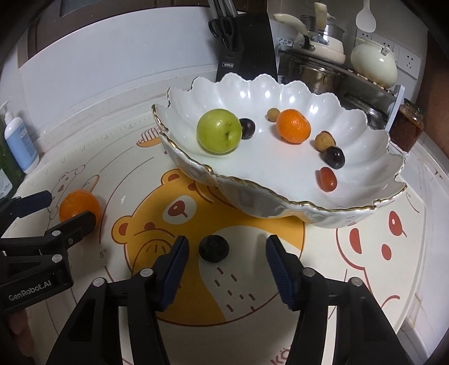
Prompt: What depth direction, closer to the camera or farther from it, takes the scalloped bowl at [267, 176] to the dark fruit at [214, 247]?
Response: closer

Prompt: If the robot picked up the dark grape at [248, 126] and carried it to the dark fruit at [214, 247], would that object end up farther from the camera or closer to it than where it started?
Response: closer

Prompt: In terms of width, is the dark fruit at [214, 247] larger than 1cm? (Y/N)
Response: Y

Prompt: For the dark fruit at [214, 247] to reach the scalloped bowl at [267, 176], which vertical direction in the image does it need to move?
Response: up

